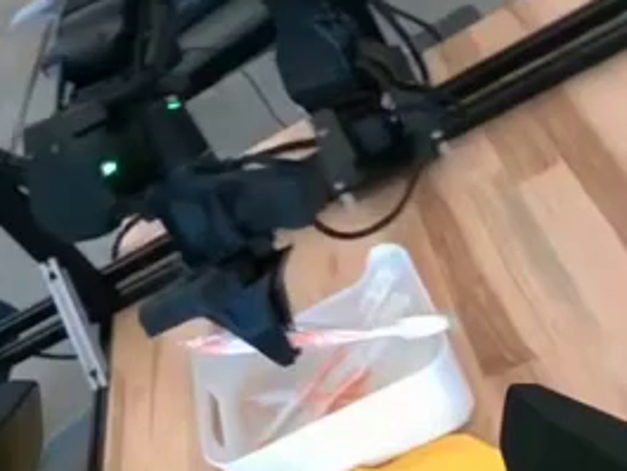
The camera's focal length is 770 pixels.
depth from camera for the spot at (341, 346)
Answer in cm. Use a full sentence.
The spot at (341, 346) appears at a camera distance of 63.6 centimeters.

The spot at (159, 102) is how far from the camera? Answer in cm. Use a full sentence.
The spot at (159, 102) has a depth from the camera of 48.3 centimeters.

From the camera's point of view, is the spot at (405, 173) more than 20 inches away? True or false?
true

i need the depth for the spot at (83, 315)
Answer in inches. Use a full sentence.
The distance between the lens and the spot at (83, 315) is 32.3 inches.

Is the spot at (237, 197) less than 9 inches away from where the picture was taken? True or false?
false

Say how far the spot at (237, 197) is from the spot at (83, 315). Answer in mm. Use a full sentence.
A straight line from the spot at (237, 197) to the spot at (83, 315) would be 399 millimeters long.

